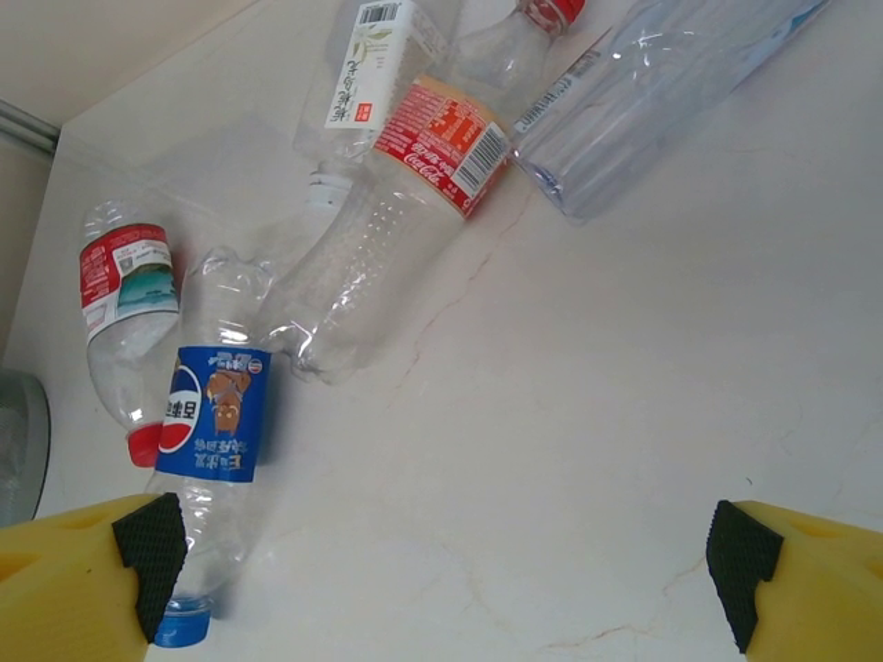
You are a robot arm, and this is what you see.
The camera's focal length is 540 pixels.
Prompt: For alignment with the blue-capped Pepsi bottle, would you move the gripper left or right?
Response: left

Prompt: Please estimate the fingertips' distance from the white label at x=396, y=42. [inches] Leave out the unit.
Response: 11.2

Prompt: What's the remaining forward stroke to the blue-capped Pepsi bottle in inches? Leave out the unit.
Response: 6.7

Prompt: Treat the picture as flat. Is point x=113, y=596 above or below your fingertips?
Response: below

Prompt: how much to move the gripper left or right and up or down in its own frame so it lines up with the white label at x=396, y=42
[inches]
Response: left 1.1; up 3.2

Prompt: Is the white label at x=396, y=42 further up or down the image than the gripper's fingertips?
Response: up

